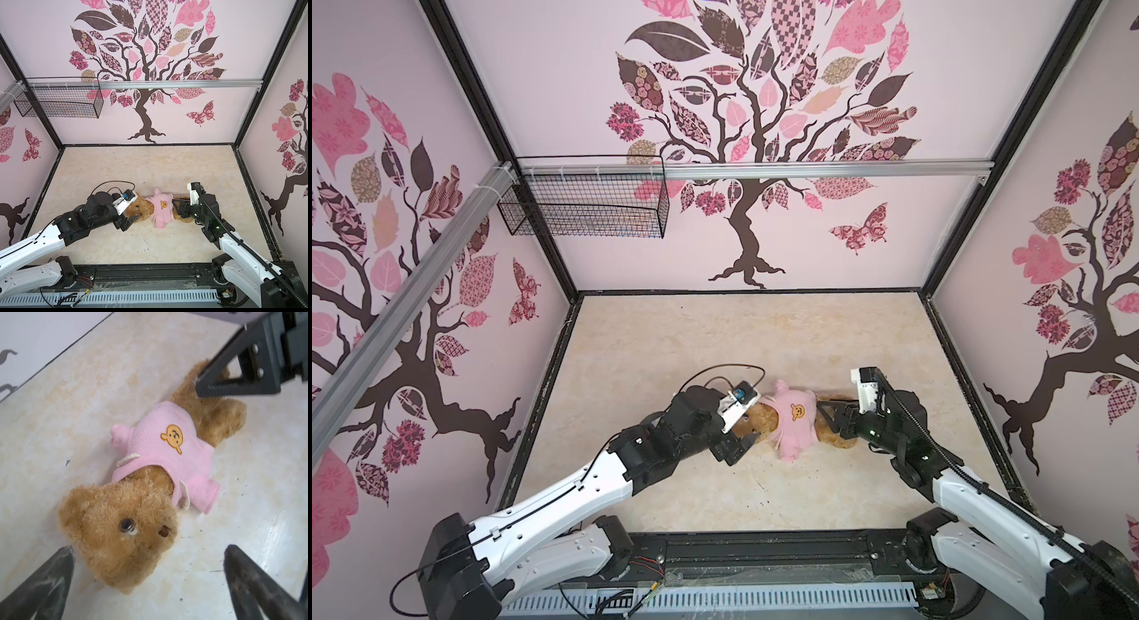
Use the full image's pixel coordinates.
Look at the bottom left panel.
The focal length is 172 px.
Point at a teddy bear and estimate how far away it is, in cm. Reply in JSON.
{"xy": [119, 525], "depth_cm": 17.9}
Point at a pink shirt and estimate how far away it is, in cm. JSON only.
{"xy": [164, 445], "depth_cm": 22.5}
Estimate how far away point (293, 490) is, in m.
0.28
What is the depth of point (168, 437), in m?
0.23
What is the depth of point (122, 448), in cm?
25.1
